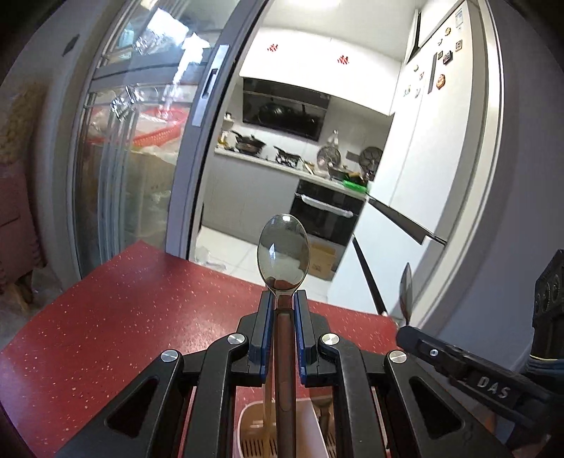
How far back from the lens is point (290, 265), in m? 0.124 meters
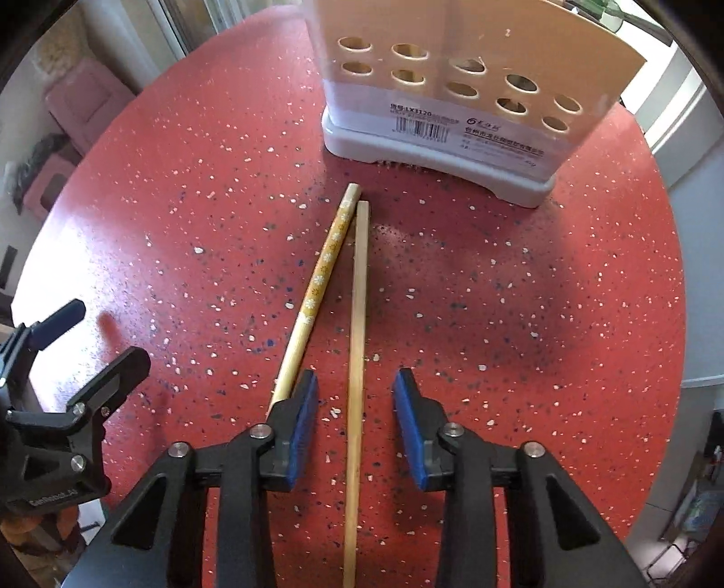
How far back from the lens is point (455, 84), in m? 0.080 meters
